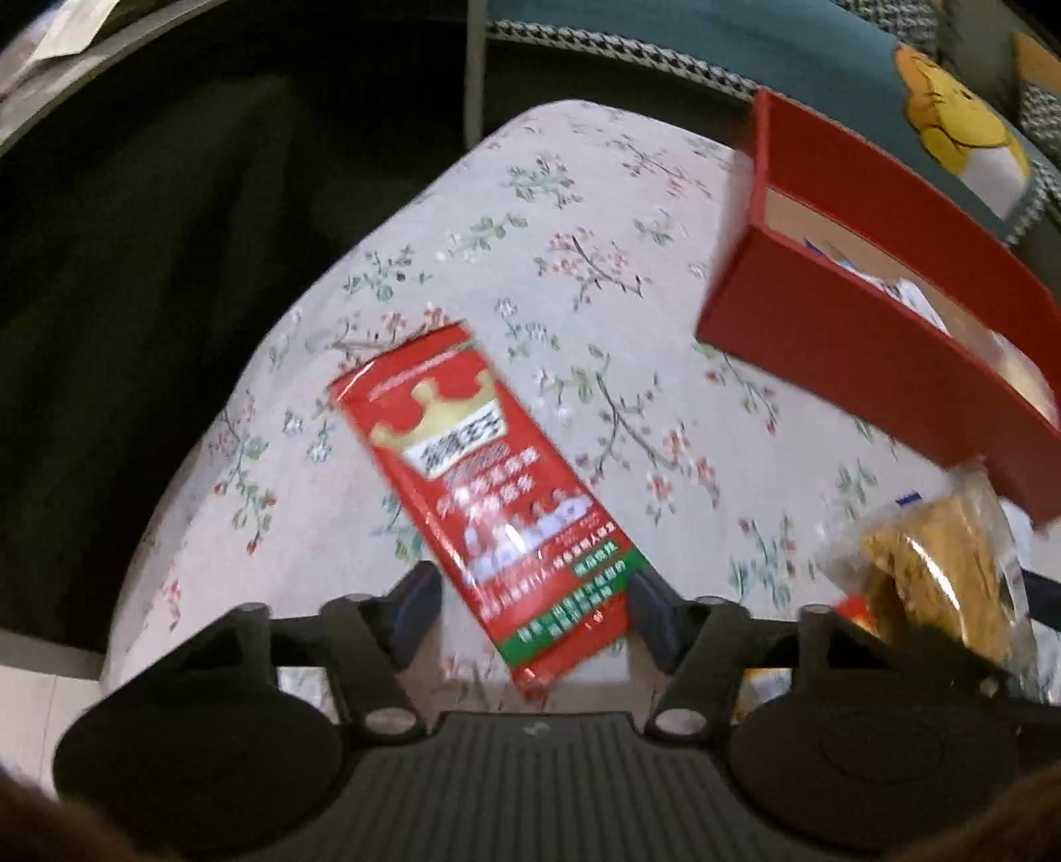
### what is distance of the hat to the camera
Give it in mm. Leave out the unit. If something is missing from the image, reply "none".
none

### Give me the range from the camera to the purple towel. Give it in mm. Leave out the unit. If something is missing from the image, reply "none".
none

